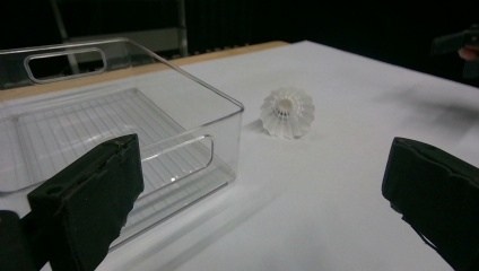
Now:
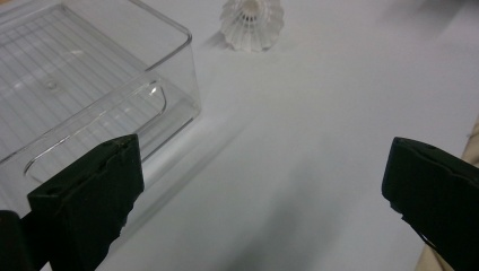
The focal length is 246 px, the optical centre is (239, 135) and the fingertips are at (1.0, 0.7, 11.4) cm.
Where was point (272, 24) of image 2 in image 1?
[303, 118]
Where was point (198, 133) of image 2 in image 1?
[230, 197]
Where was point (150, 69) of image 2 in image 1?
[205, 125]
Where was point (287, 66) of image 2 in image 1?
[316, 152]
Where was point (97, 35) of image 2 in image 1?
[155, 111]
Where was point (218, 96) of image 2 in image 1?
[252, 169]
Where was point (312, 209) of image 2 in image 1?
out of view
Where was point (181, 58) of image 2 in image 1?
[231, 123]
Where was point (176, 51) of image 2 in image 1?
[229, 116]
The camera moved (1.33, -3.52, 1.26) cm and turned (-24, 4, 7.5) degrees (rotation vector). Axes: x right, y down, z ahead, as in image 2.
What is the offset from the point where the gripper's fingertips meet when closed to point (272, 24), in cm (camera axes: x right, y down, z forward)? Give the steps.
Same point in image 1: (303, 118)
Lens distortion: small
With the camera's turn undone = (303, 118) rotated by (24, -4, -7.5) degrees = (282, -3)
Shift in y = -3 − 24 = -27 px
Pixels from centre = -3 − 135 = -138 px
Depth = (focal length × move down − pixels from centre × move ahead) ÷ shift = (246 × (-3.52) − (-138) × 1.26) ÷ (-27) = (-865.92 − (-173.88)) ÷ (-27) = -692.04 ÷ (-27) = 25.6 cm
Right of the camera ≈ 3.4 cm
Down from the camera ≈ -11.7 cm
Offset = (right, down, depth) − fingertips = (3.4, -11.7, 25.6) − (1.0, 0.7, 11.4) = (2.4, -12.4, 14.2) cm
Between the fingers? no
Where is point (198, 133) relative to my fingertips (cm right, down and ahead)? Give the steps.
Same point in image 1: (230, 197)
Lens distortion: small
With the camera's turn undone = (230, 197) rotated by (24, -4, -7.5) degrees = (214, 94)
Shift in y = 94 − 133 = -39 px
Pixels from centre = 94 − 135 = -41 px
Depth = (focal length × move down − pixels from centre × move ahead) ÷ shift = (246 × (-3.52) − (-41) × 1.26) ÷ (-39) = (-865.92 − (-51.66)) ÷ (-39) = -814.26 ÷ (-39) = 20.9 cm
Right of the camera = (x − centre x) × depth ÷ focal length = (198 − 239) × 20.9 ÷ 246 = -3.5 cm
Down from the camera = (y − centre y) × depth ÷ focal length = (133 − 135) × 20.9 ÷ 246 = -0.2 cm
Offset = (right, down, depth) − fingertips = (-3.5, -0.2, 20.9) − (1.0, 0.7, 11.4) = (-4.5, -0.9, 9.5) cm
Between the fingers? no
